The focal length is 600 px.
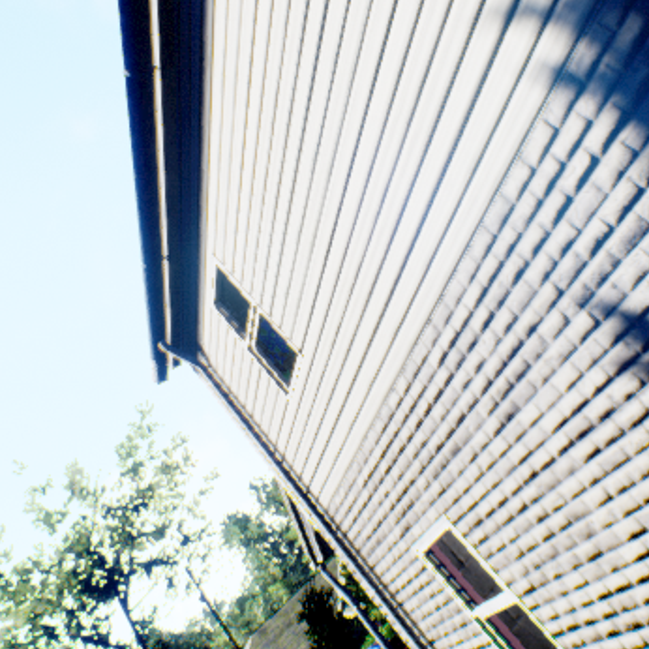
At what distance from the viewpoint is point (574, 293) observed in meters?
3.21

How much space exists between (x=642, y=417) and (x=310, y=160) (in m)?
2.69

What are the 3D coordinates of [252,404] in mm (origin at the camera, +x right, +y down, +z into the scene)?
(-948, 967, 8035)

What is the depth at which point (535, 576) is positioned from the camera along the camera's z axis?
492 centimetres

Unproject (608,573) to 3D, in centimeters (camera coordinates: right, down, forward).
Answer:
(185, 157, 422)

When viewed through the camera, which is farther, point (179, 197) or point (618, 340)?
point (179, 197)

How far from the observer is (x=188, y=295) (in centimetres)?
791

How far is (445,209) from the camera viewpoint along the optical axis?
11.8ft

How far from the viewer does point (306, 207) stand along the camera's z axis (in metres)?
4.73

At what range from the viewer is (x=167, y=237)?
702cm

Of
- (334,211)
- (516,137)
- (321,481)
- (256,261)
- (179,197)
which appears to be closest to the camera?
(516,137)

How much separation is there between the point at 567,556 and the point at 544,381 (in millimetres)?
1489

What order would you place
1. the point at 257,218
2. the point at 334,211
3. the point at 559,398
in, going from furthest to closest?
the point at 257,218, the point at 334,211, the point at 559,398

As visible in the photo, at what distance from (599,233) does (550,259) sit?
13.5 inches

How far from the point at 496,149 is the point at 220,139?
2941 millimetres

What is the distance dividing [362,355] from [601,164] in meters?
2.88

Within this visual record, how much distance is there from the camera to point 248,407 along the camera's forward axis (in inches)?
324

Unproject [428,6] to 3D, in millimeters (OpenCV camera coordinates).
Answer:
(539, -1656, 2905)

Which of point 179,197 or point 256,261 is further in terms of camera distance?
point 179,197

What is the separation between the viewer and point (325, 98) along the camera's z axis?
3878mm

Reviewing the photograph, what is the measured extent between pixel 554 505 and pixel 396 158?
2.56 meters

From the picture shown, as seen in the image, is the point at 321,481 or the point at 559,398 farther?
the point at 321,481

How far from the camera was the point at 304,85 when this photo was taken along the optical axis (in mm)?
3966
